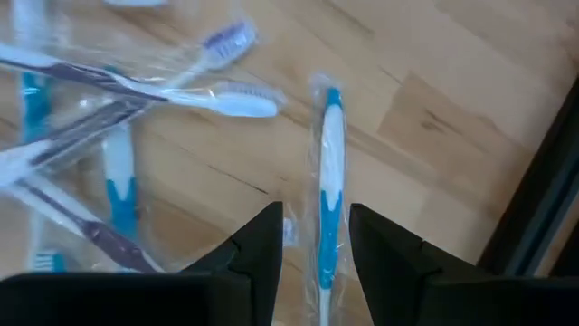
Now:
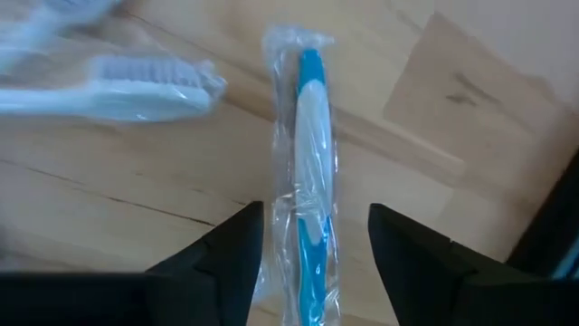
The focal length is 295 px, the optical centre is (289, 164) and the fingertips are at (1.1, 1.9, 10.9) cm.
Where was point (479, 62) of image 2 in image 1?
[441, 104]
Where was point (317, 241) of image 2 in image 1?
[332, 207]
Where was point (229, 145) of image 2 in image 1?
[282, 139]
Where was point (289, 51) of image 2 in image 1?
[322, 88]
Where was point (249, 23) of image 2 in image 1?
[300, 71]
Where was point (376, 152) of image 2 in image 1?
[373, 156]
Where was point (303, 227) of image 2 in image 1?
[323, 195]
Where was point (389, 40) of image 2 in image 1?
[381, 86]
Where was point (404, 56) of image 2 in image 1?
[390, 97]
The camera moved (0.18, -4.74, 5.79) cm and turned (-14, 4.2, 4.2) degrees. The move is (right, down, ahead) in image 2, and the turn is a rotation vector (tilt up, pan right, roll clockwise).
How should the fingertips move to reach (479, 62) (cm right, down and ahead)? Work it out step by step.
In image 1: (441, 104)
Lens distortion: small
Without the rotation = (441, 104) rotated by (14, -4.2, -4.2) degrees = (419, 16)
Disparity in x = 419 - 479 = -60 px
Pixels from centre = 419 - 289 = 130 px
Depth = (focal length * move right - pixels from centre * move ahead) / disparity = (295 * 0.18 - 130 * 5.79) / (-60) = (53.1 - 752.7) / (-60) = -699.6 / (-60) = 11.7 cm
Right of the camera = (x - centre x) * depth / focal length = (479 - 289) * 11.7 / 295 = 7.5 cm
Down from the camera = (y - centre y) * depth / focal length = (62 - 164) * 11.7 / 295 = -4.0 cm
Offset = (right, down, depth) - fingertips = (7.5, -4.0, 11.7) - (1.1, 1.9, 10.9) = (6.4, -5.9, 0.8) cm
Between the fingers? no
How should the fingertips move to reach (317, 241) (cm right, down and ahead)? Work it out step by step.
In image 1: (332, 207)
Lens distortion: small
Without the rotation = (332, 207) rotated by (14, -4.2, -4.2) degrees = (310, 132)
Disparity in y = 132 - 241 = -109 px
Pixels from centre = 132 - 164 = -32 px
Depth = (focal length * move down - pixels from centre * move ahead) / disparity = (295 * (-4.74) - (-32) * 5.79) / (-109) = (-1398.3 - (-185.28)) / (-109) = -1213.02 / (-109) = 11.1 cm
Right of the camera = (x - centre x) * depth / focal length = (317 - 289) * 11.1 / 295 = 1.1 cm
Down from the camera = (y - centre y) * depth / focal length = (241 - 164) * 11.1 / 295 = 2.9 cm
Offset = (right, down, depth) - fingertips = (1.1, 2.9, 11.1) - (1.1, 1.9, 10.9) = (0.0, 1.0, 0.2) cm
Between the fingers? maybe
